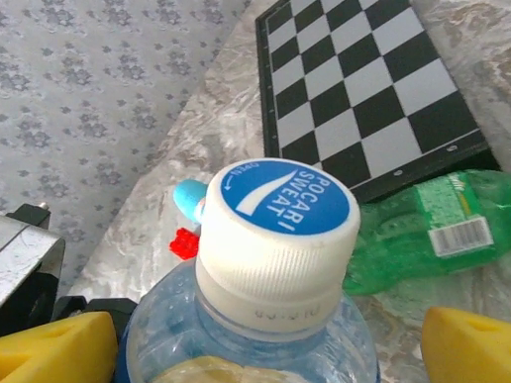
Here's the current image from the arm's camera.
To widen the gap between the blue-capped bottle at (249, 333) and the green bottle at (454, 222) by nudging only the green bottle at (454, 222), which side of the green bottle at (454, 222) do you touch, right or left, in the camera's view? Format: JSON
=> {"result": "left"}
Which side should I shove the green bottle at (454, 222) from, left or right, so it slides out of the frame across the more distant side edge? Format: JSON
=> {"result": "right"}
Would it be a mistake to say the blue-capped bottle at (249, 333) is farther from the camera than the green bottle at (454, 222)? Format: JSON
=> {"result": "yes"}
